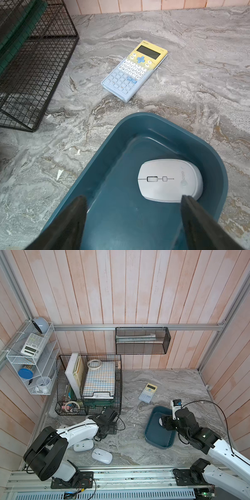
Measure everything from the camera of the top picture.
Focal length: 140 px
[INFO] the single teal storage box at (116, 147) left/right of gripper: left
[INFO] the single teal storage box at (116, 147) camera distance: 236 mm
